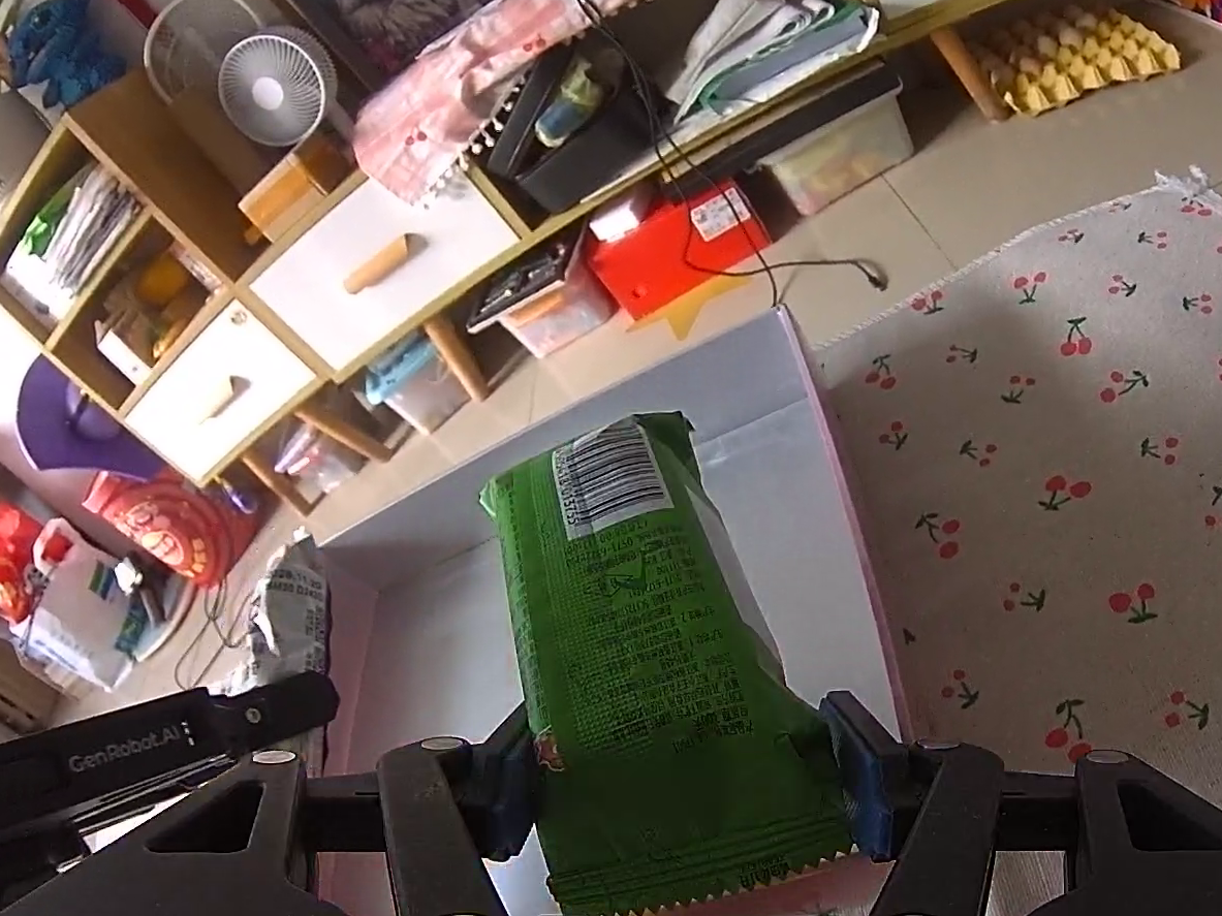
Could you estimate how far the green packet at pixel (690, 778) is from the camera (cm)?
about 10.7 centimetres
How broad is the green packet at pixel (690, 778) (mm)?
about 39 millimetres
